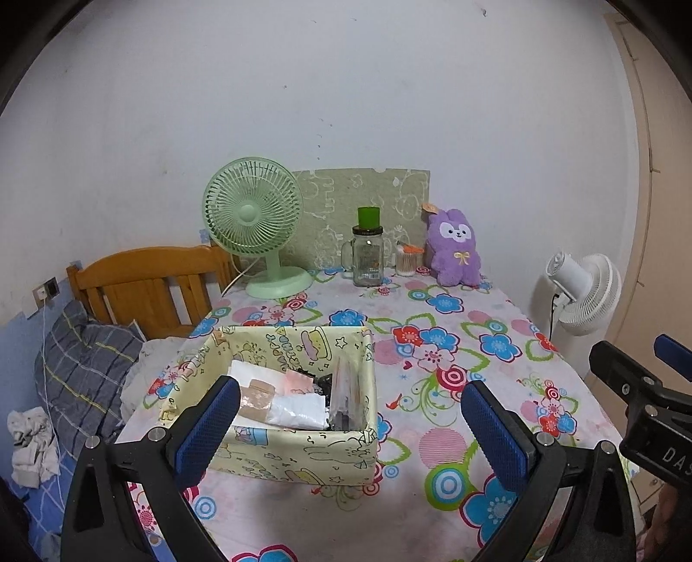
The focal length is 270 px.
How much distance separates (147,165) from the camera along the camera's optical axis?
59.4 centimetres

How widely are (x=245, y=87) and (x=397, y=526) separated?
3.071 feet

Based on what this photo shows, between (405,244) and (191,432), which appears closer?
(191,432)

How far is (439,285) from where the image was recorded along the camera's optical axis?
2.090 feet

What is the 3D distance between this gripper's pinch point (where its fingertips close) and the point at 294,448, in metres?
0.103

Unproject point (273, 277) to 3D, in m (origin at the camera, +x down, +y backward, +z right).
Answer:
(-0.061, -0.652, -0.189)

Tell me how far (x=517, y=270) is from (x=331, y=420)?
835mm

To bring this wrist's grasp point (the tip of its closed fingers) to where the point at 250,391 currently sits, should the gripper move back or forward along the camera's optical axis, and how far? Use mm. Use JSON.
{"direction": "forward", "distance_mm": 97}

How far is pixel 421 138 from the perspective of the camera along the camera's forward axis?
0.606 metres

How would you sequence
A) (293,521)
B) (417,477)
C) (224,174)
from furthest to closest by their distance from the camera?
(224,174) → (417,477) → (293,521)

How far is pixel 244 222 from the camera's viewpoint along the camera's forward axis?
482 millimetres

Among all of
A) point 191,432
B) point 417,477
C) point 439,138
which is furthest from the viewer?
point 439,138

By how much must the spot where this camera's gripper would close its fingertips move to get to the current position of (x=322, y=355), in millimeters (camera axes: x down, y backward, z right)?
(30, -188, -32)

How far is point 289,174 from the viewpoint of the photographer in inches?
18.47

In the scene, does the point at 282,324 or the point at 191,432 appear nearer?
the point at 191,432

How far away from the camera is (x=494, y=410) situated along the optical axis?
82 mm

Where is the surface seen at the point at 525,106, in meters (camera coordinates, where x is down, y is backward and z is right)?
(-0.611, -0.522, 0.552)

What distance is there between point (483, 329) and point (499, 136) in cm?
58.9

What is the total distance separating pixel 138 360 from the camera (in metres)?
0.675

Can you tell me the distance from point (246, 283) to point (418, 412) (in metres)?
0.565

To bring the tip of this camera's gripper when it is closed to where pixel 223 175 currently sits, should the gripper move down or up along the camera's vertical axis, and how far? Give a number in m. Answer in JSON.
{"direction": "up", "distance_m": 0.287}

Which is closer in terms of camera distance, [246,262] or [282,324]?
[282,324]

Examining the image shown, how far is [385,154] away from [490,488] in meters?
0.733

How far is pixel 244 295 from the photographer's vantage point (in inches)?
24.95

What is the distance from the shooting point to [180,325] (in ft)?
2.774

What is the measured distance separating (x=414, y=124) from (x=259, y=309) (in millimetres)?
621

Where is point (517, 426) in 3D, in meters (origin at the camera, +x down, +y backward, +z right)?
(0.042, -0.070, 0.057)
